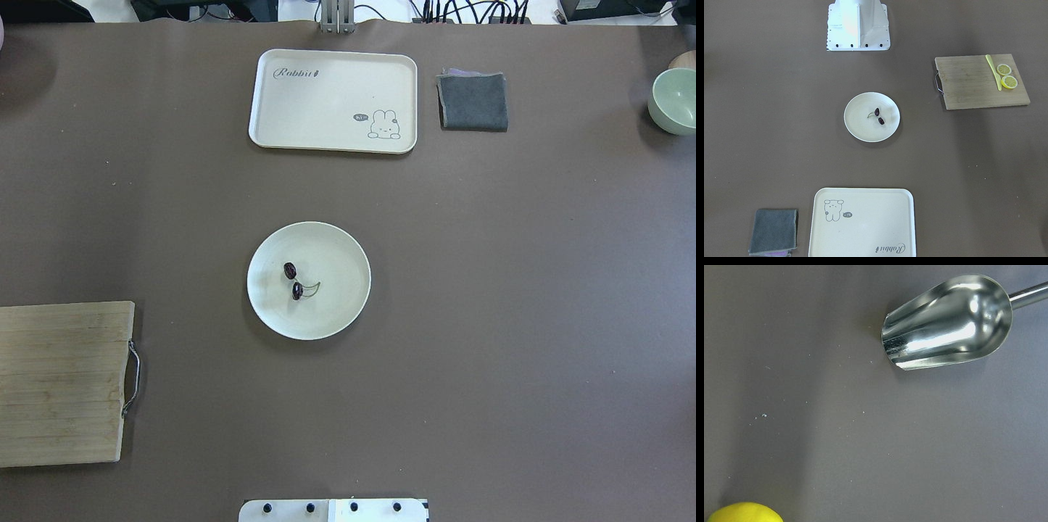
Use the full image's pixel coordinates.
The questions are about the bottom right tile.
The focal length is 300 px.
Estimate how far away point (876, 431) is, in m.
0.37
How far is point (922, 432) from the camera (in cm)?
37.8
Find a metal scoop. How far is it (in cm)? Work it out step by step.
Position in the image: (949, 331)
Opposite edges: (977, 275), (992, 351)
Apparent size = sqrt((992 - 977)**2 + (351 - 275)**2) = 77 px
Real size ~ 8.9 cm
Distance = focal length * real size / apparent size = 300 * 8.9 / 77 = 34.7 cm
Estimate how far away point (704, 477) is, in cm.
35.9
